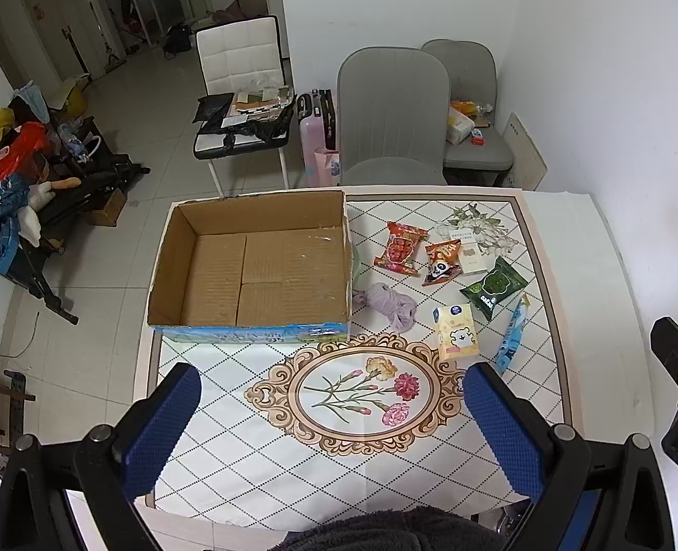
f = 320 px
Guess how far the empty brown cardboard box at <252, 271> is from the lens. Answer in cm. 61.4
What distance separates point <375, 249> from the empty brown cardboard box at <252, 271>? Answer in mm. 250
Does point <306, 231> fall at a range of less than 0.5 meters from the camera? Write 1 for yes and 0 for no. 0
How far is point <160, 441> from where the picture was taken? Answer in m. 0.076
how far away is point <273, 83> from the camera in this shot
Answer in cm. 136.3
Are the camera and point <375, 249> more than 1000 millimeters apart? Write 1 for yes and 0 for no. 0
